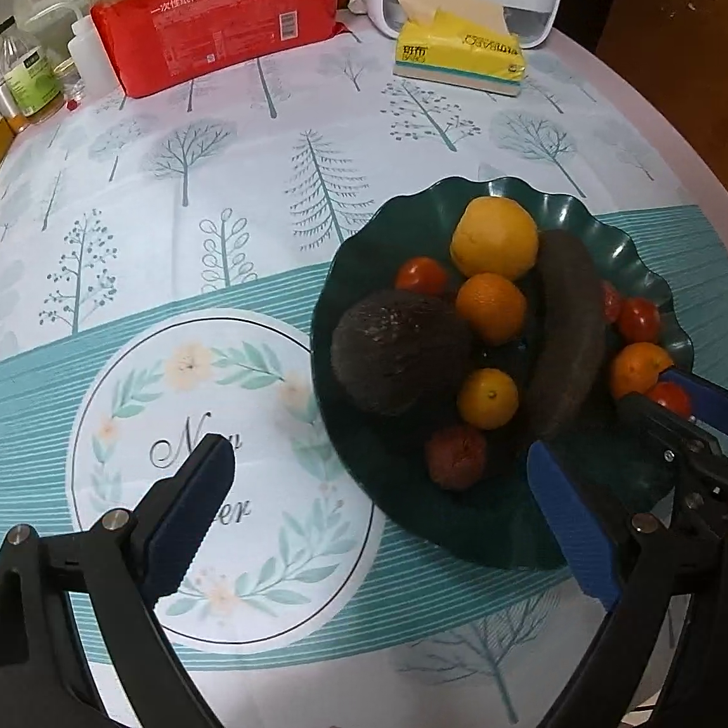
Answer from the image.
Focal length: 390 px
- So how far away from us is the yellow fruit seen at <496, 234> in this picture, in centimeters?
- 20.2 cm.
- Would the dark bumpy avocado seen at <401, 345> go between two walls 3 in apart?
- Yes.
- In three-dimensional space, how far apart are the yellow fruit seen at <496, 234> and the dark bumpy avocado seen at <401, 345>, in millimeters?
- 90 mm.
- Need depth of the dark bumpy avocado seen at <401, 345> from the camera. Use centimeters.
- 16.2 cm.
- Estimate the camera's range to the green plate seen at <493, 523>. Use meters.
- 0.170 m.
